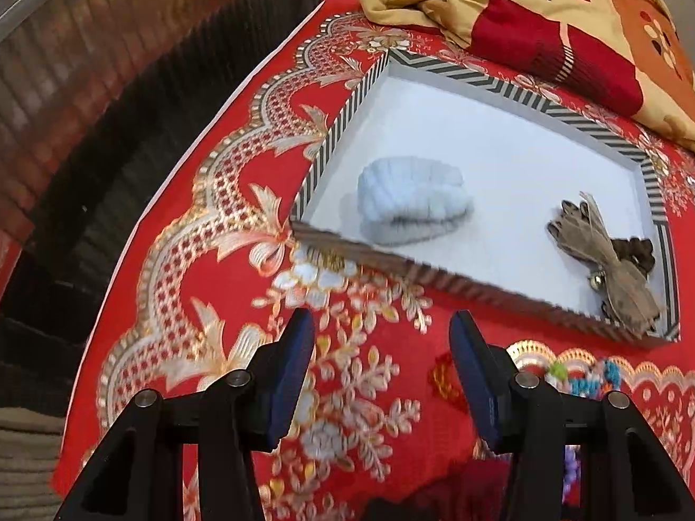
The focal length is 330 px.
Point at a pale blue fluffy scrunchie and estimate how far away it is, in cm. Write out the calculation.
Location: (411, 202)
Endpoints: (408, 156), (420, 241)
Span in the image = sqrt((420 - 408)**2 + (241 - 156)**2) = 86 px
Real span ~ 6.0 cm
Distance = focal length * real span / span in the image = 330 * 6.0 / 86 = 23.0 cm
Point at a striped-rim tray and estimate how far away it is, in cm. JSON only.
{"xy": [332, 144], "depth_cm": 24.1}
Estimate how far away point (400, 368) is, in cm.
19.8
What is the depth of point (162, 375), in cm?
17.7
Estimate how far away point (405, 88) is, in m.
0.32
